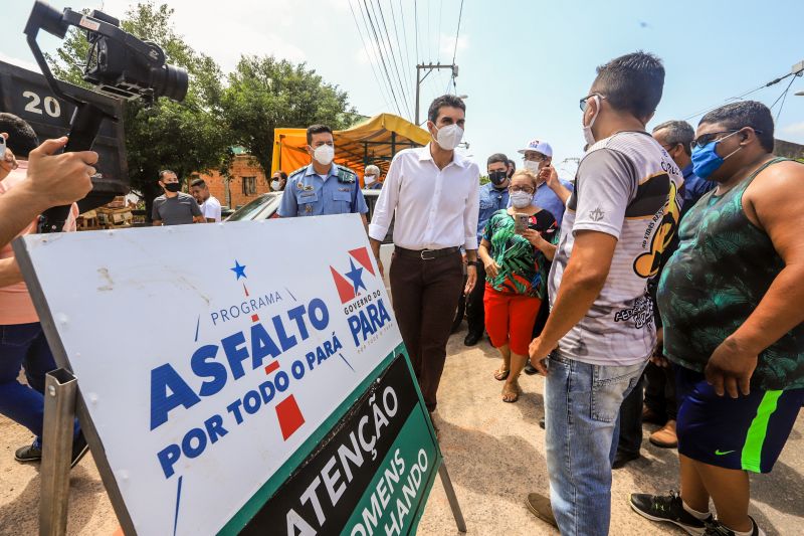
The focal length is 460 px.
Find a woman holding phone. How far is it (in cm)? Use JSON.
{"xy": [516, 276], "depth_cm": 268.3}
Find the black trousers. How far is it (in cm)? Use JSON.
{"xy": [426, 314], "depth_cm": 244.1}
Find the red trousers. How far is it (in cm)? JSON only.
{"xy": [510, 319], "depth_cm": 279.0}
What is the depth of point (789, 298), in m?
1.348
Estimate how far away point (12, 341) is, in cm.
182.5
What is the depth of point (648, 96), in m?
1.375
